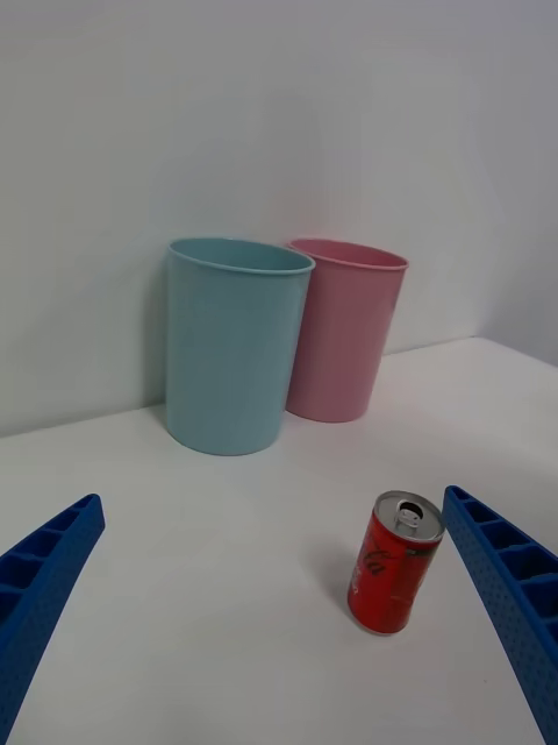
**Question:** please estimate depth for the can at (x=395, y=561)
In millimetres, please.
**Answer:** From where the picture was taken, the can at (x=395, y=561) is about 320 millimetres away.

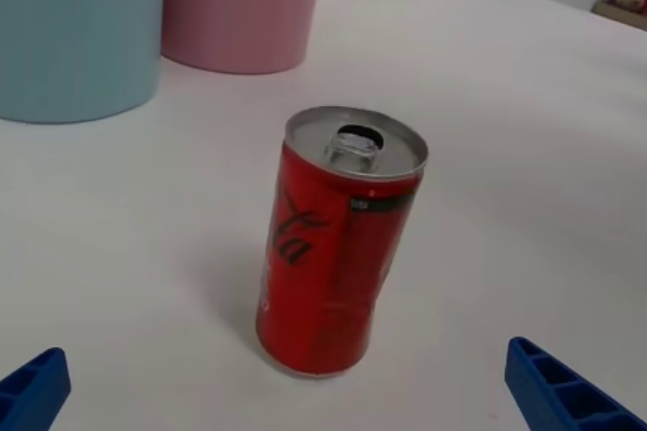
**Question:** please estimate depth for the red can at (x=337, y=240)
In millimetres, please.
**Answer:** From where the picture was taken, the red can at (x=337, y=240) is about 205 millimetres away.

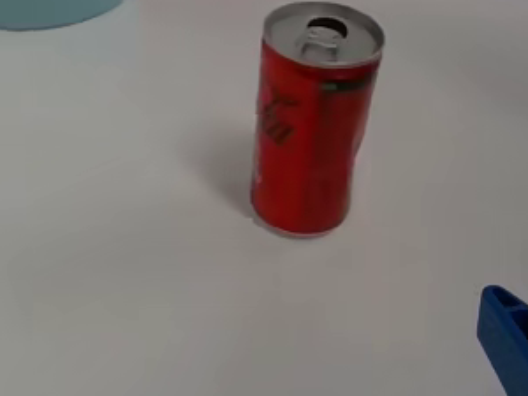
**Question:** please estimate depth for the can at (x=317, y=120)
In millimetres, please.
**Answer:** From where the picture was taken, the can at (x=317, y=120) is about 292 millimetres away.

